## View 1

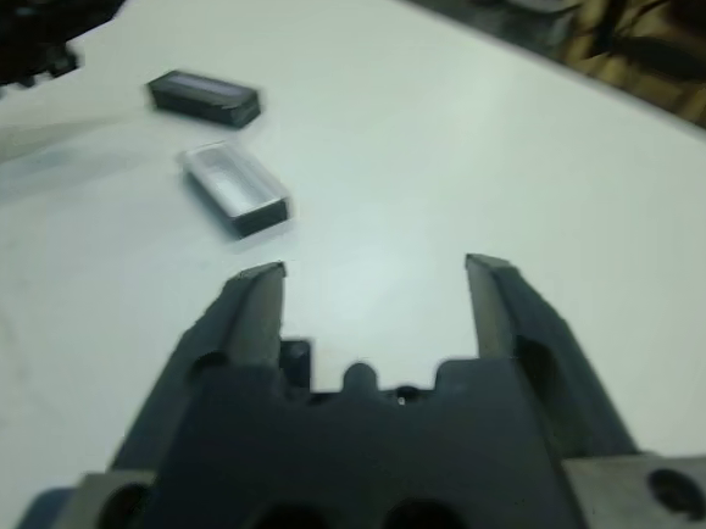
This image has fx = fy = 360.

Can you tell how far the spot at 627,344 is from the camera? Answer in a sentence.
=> The spot at 627,344 is at a depth of 241 millimeters.
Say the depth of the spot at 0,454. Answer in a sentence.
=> The range from the camera to the spot at 0,454 is 184 millimeters.
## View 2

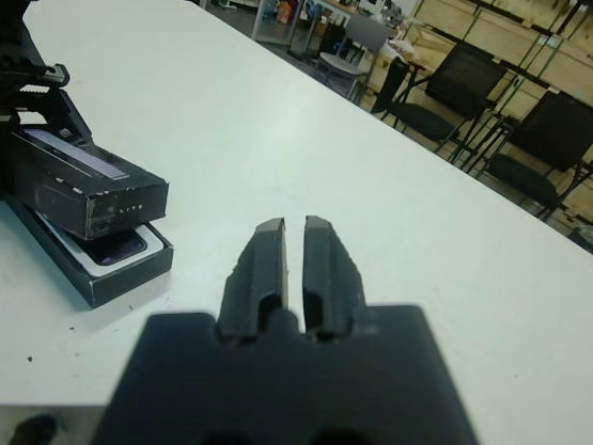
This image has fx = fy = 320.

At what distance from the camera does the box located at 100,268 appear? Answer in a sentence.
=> The box located at 100,268 lies at roughly 162 millimeters from the camera.
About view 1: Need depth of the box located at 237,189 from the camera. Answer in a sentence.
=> The distance from the camera to the box located at 237,189 is 300 millimeters.
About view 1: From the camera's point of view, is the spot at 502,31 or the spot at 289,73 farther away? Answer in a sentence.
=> Of the pair the spot at 289,73 and the spot at 502,31, the one farther out is the spot at 502,31.
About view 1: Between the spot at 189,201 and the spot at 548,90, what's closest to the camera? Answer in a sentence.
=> Comparing how far the spot at 189,201 and the spot at 548,90 are from the camera, the nearer is the spot at 189,201.
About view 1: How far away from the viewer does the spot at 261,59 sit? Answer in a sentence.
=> Looking through the camera, the spot at 261,59 is about 541 millimeters away.
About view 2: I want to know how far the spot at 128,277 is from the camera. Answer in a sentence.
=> The spot at 128,277 appears at a camera distance of 174 millimeters.
